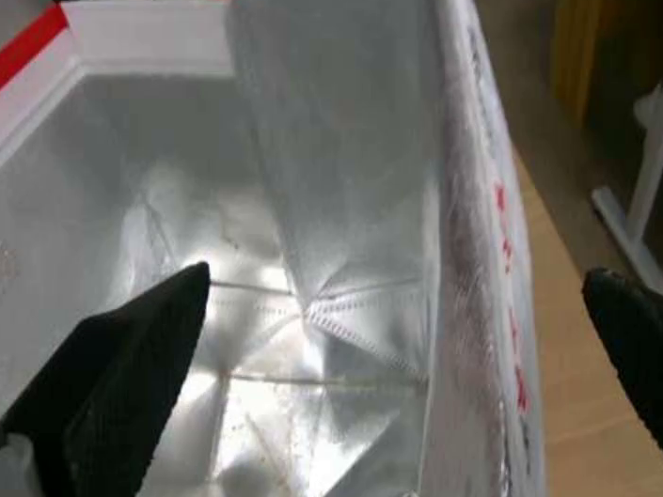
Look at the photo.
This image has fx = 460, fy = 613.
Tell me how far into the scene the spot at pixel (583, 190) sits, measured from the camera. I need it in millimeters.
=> The camera is 1468 mm from the spot at pixel (583, 190).
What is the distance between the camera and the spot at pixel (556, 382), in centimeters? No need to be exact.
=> Its depth is about 37 cm.
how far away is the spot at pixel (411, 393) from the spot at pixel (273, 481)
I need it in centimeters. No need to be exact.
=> My estimate is 12 cm.
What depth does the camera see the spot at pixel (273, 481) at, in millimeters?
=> The depth is 366 mm.
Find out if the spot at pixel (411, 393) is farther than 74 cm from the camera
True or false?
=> False.
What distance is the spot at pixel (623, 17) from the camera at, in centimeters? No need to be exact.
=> It's about 142 cm away.
